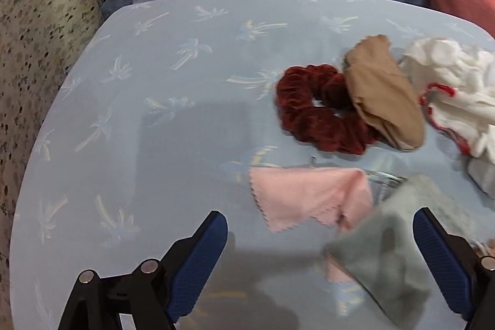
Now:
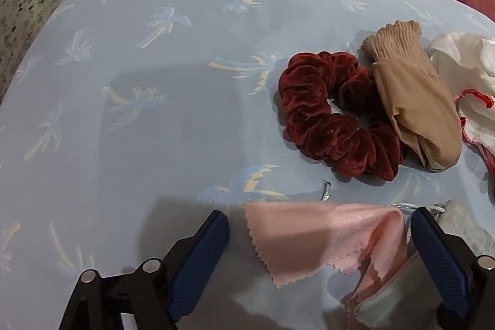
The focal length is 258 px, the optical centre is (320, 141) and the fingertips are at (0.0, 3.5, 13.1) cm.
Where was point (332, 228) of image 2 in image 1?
[310, 182]
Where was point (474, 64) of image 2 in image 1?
[429, 61]
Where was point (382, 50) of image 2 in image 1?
[354, 59]
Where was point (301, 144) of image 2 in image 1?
[293, 130]
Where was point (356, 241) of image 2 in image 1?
[333, 199]
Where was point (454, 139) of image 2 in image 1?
[414, 121]
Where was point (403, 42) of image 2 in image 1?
[372, 52]
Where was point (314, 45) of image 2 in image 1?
[305, 61]
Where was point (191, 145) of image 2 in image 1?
[213, 135]
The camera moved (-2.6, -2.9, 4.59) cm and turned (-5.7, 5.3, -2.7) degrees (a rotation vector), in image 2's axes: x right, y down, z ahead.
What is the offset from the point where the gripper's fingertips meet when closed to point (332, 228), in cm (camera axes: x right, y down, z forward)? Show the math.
In image 1: (310, 182)
Lens distortion: small
Without the rotation = (310, 182) rotated by (5.7, -5.3, 2.7) degrees = (285, 155)
Shift in y = 155 − 228 = -73 px
Pixels from centre = 155 − 141 = 14 px
Depth = (focal length × move down − pixels from centre × move ahead) / shift = (258 × (-2.9) − 14 × 4.59) / (-73) = (-748.2 − 64.26) / (-73) = -812.46 / (-73) = 11.1 cm
Right of the camera ≈ 0.5 cm
Down from the camera ≈ 3.9 cm
Offset = (right, down, depth) − fingertips = (0.5, 3.9, 11.1) − (0.0, 3.5, 13.1) = (0.5, 0.4, -2.0) cm
Between the fingers? yes
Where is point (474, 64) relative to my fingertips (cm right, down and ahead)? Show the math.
In image 1: (429, 61)
Lens distortion: too large to triangulate
Estimated depth ≈ 13.9 cm
Right of the camera ≈ 9.8 cm
Down from the camera ≈ -4.9 cm
Offset = (right, down, depth) − fingertips = (9.8, -4.9, 13.9) − (0.0, 3.5, 13.1) = (9.8, -8.4, 0.8) cm
Between the fingers? no
